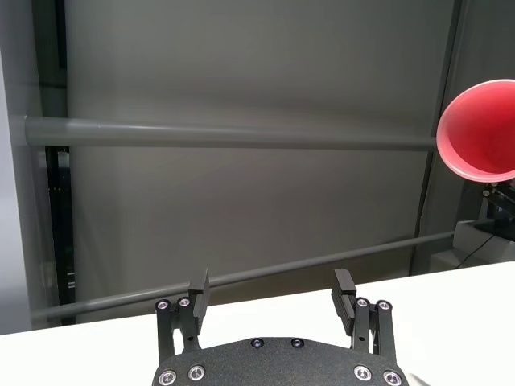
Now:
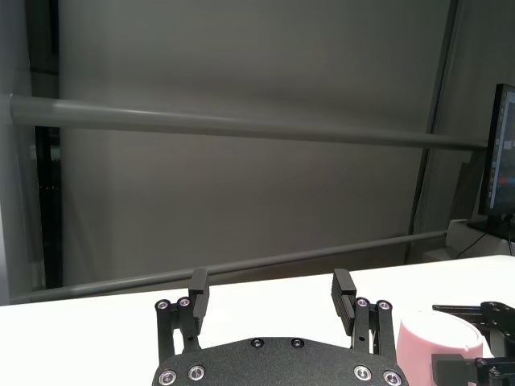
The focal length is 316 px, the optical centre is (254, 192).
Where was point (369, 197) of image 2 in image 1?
[375, 200]
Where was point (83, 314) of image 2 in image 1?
[103, 336]
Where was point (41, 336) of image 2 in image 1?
[65, 361]
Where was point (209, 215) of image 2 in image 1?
[217, 224]
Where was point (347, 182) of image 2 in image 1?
[353, 186]
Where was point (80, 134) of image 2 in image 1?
[89, 148]
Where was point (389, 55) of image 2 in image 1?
[393, 58]
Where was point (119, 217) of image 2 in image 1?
[129, 228]
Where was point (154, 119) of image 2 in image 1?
[164, 134]
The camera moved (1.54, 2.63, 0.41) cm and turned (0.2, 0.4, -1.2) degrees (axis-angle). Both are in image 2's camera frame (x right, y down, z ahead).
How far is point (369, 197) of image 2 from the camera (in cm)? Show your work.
Match in image 1: (375, 200)
Lens distortion: small
With the camera's turn undone = (375, 200) rotated by (-0.2, -0.4, 1.2) degrees = (372, 204)
Parallax in y = 204 - 197 = 7 px, too small to triangulate
Depth by eye: about 121.2 cm
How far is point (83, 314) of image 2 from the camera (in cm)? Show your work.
Match in image 1: (103, 336)
Lens distortion: small
With the camera's turn undone = (103, 336) rotated by (-0.2, -0.4, 1.2) degrees = (97, 335)
Parallax in y = 335 - 314 = 21 px
Pixels from centre = 335 - 192 = 143 px
Depth = (focal length * move down - pixels from centre * move ahead) / parallax = (316 * 2.63 - 143 * 0.41) / 21 = (831.08 - 58.63) / 21 = 772.45 / 21 = 36.8 cm
